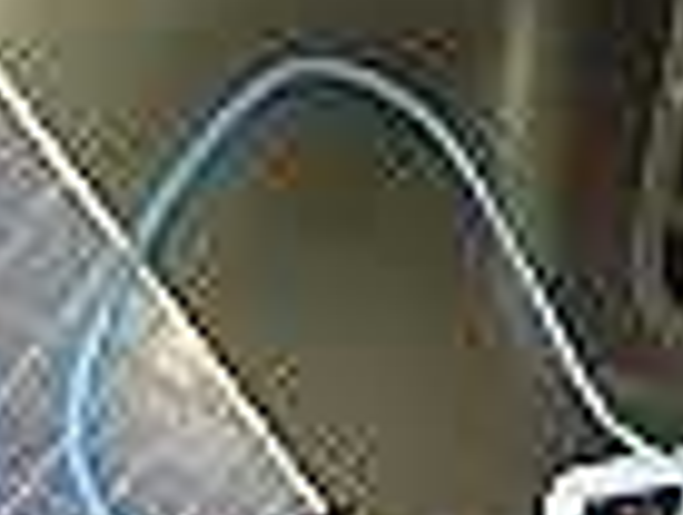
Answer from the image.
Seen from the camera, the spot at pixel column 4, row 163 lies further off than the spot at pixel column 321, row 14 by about 337 millimeters.
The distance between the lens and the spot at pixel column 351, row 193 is 248 millimeters.
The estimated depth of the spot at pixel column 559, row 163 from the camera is 256 millimeters.
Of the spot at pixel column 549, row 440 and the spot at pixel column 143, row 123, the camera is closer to the spot at pixel column 143, row 123.
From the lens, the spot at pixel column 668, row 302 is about 253 millimeters away.
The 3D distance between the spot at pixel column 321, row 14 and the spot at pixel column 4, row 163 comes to 390 millimeters.
